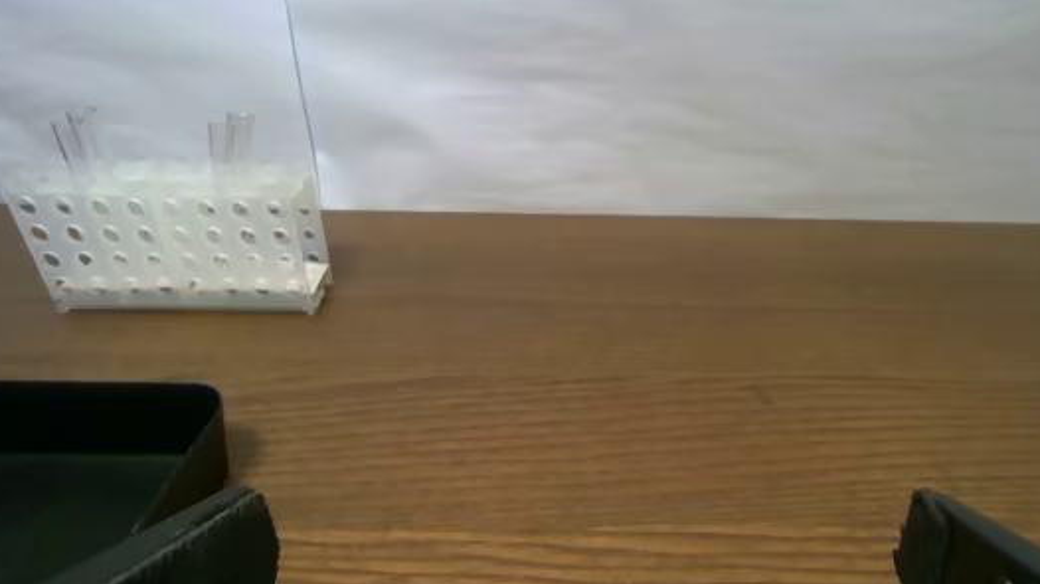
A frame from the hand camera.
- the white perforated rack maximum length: 19 centimetres
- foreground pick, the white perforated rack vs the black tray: the black tray
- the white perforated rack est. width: 10 centimetres
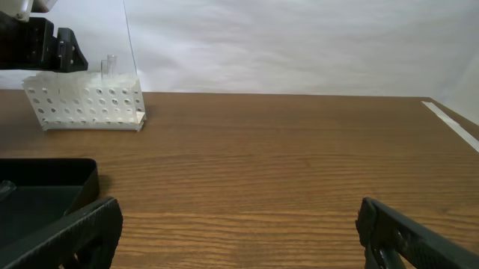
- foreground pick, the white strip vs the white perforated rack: the white perforated rack
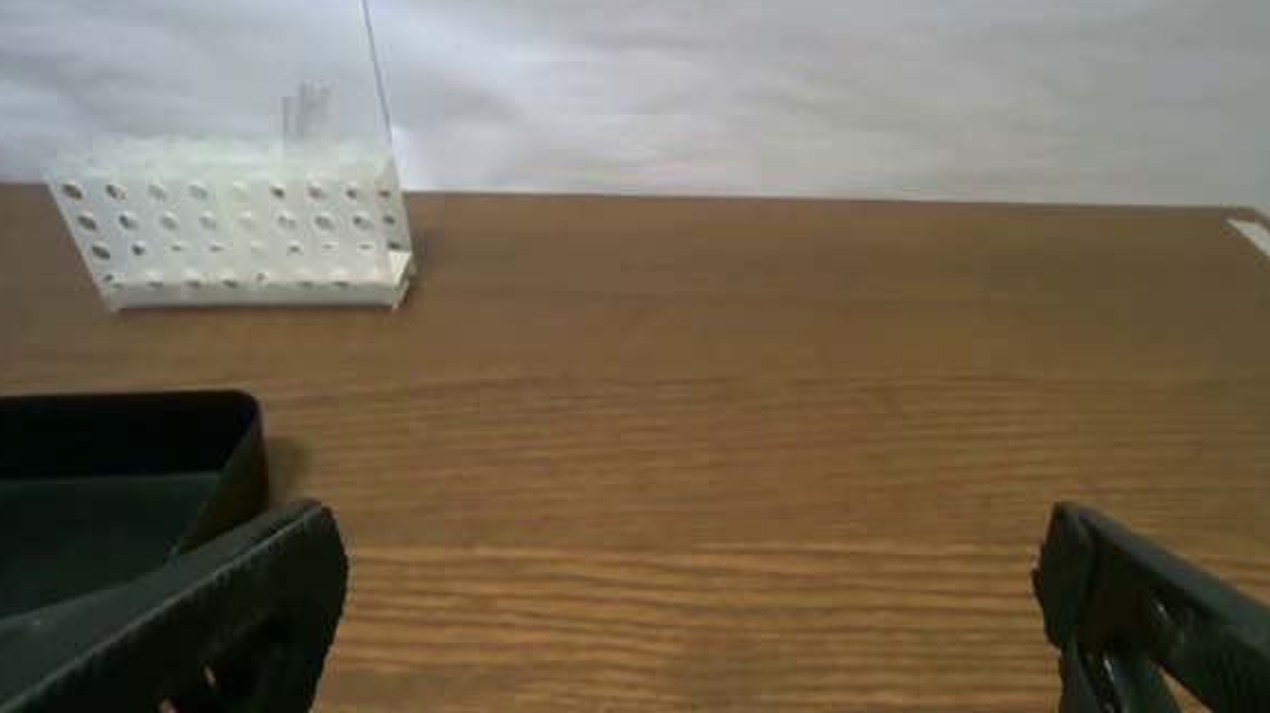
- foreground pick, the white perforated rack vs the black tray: the black tray
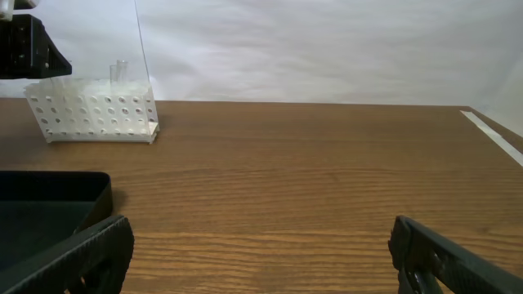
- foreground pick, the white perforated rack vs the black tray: the black tray
